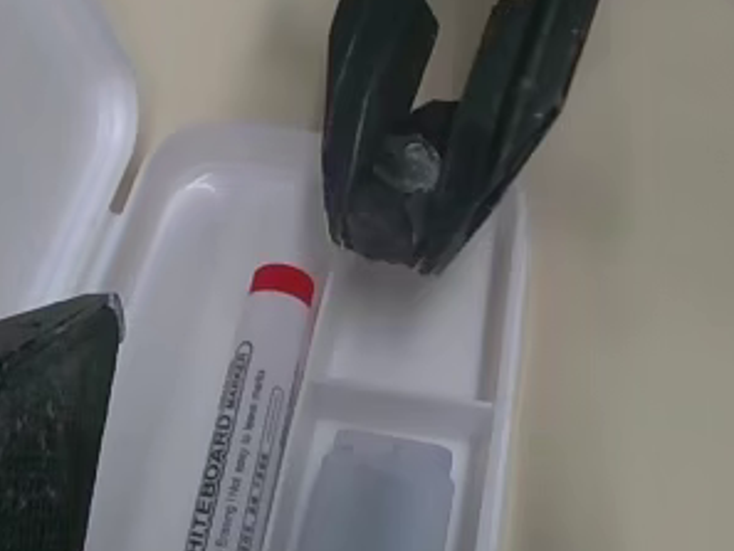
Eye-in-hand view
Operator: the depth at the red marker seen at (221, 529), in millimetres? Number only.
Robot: 190
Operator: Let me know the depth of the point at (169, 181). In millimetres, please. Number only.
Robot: 256
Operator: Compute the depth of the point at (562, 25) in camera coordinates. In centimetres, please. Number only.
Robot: 16.3
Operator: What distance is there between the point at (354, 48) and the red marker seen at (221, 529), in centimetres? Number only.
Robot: 9.5
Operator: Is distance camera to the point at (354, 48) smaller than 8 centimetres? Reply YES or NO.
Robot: NO
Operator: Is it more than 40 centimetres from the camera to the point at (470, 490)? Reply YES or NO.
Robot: NO
